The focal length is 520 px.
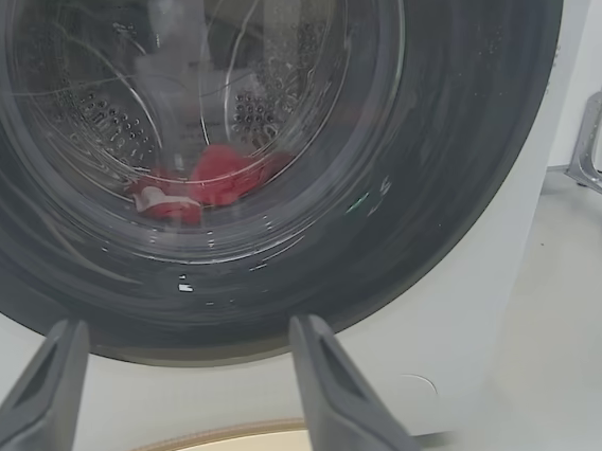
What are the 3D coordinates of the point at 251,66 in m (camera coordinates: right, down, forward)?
(-0.040, -0.128, 0.425)

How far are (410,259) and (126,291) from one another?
0.713ft

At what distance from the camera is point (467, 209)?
41.2cm

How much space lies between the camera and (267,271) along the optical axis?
0.416m

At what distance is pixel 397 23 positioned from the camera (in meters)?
0.386

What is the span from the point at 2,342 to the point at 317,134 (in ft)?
1.057

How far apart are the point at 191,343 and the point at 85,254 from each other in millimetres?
111

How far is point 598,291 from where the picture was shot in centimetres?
93.6

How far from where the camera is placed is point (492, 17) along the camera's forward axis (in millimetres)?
366

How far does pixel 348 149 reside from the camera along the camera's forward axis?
0.426m

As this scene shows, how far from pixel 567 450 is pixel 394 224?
1.369ft

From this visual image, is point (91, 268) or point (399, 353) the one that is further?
point (399, 353)

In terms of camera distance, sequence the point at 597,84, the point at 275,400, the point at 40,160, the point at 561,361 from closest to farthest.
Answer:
1. the point at 40,160
2. the point at 275,400
3. the point at 561,361
4. the point at 597,84

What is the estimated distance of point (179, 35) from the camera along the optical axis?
398mm

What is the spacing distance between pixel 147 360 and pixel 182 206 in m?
0.140

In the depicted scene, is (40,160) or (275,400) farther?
(275,400)

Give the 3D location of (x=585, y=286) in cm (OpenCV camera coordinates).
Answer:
(44.7, 10.1, 94.5)

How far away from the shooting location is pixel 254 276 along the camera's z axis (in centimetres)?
41.4

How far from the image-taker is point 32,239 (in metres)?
0.347

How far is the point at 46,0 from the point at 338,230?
0.274 m

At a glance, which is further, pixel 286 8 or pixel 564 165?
pixel 564 165

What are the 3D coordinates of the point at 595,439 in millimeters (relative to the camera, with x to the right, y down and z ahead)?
(332, 249, 668)

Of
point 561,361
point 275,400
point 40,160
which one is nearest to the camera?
point 40,160
